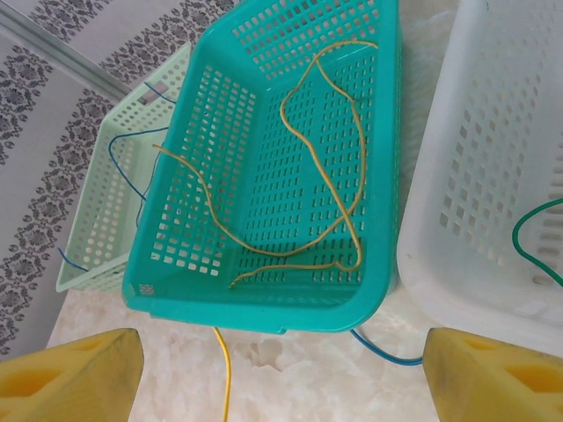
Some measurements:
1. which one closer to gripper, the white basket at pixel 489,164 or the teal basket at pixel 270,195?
Go with the white basket.
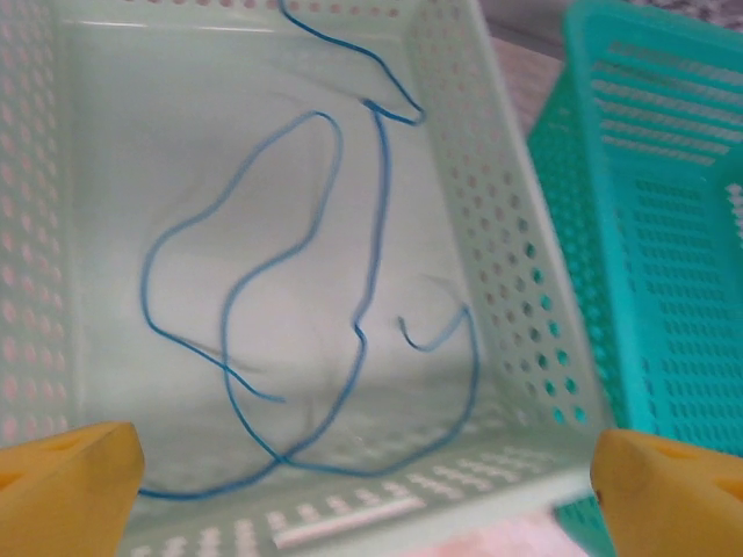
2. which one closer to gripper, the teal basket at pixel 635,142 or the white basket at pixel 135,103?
Go with the white basket.
